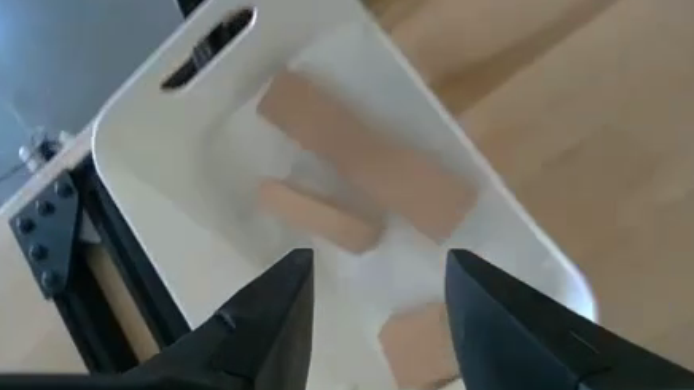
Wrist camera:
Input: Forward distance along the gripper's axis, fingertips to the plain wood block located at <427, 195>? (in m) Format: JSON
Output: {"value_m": 0.146}
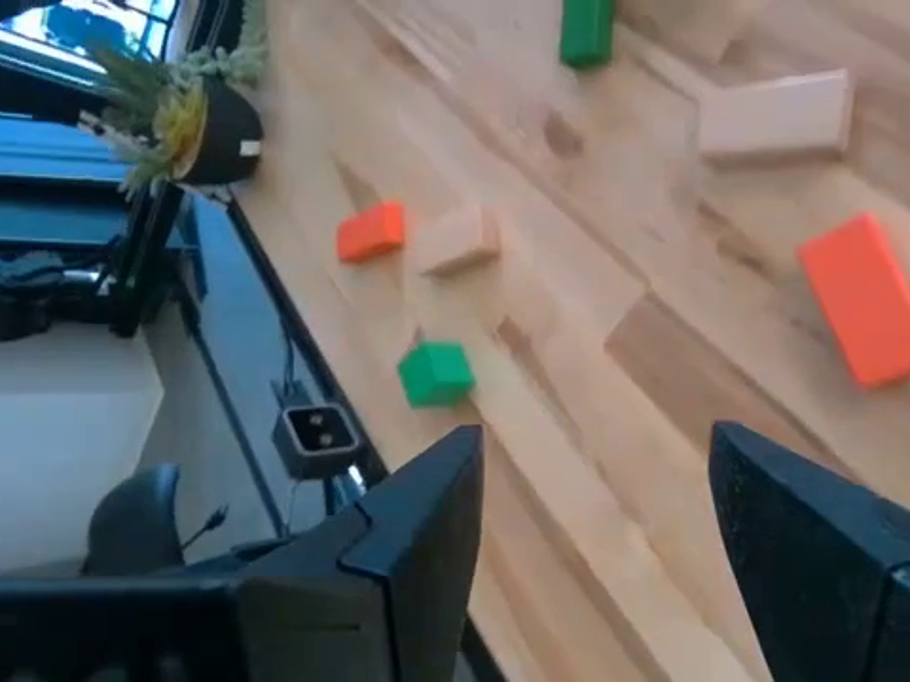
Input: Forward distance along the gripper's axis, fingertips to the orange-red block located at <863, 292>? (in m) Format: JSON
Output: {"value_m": 0.126}
